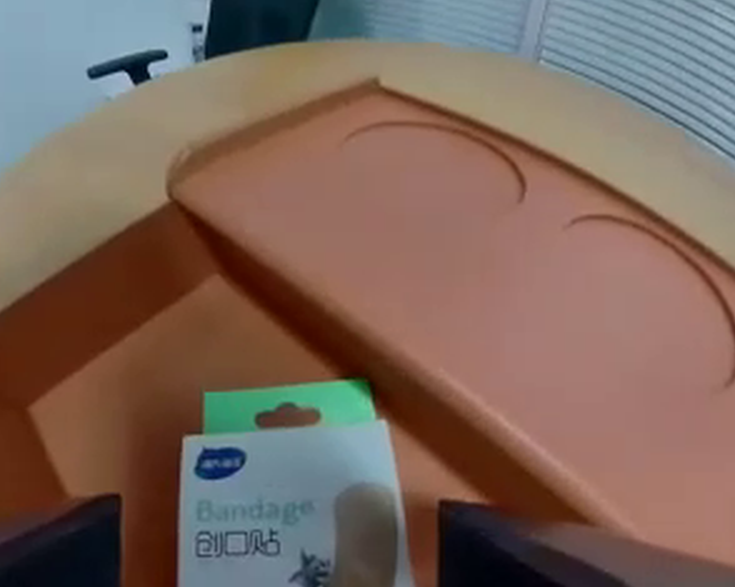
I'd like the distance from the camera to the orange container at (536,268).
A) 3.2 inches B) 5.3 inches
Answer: B
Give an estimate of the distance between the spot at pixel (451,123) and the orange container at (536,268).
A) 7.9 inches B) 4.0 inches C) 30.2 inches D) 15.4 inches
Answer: B
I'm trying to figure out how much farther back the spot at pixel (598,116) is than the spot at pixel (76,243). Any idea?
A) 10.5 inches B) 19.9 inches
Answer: A
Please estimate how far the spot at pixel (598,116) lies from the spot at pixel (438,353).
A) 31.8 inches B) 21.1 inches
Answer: B
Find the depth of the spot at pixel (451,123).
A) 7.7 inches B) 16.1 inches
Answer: A
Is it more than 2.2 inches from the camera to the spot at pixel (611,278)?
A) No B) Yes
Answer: B
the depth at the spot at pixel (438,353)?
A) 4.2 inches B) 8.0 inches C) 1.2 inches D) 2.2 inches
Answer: A
